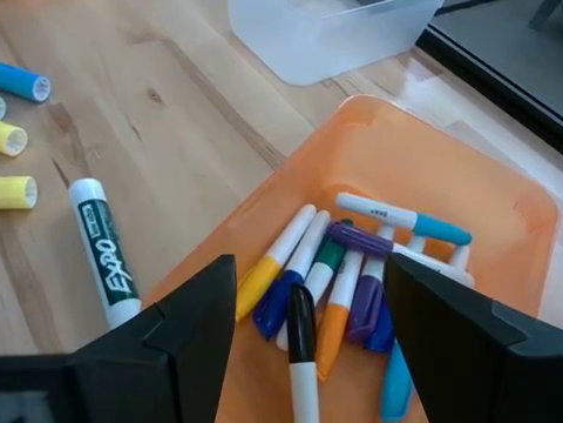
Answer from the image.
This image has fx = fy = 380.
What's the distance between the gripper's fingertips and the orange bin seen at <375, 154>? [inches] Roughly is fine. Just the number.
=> 6
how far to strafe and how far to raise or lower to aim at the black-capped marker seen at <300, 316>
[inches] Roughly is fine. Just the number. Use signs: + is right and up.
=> [0, -2]
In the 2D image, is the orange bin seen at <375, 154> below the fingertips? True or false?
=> false
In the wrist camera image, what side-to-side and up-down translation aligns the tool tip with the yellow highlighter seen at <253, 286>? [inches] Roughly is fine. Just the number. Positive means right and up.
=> [-1, -2]
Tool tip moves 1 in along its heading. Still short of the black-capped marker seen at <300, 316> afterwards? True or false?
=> true
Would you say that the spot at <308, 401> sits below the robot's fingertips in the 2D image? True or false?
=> true
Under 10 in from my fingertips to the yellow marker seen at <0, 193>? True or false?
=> true
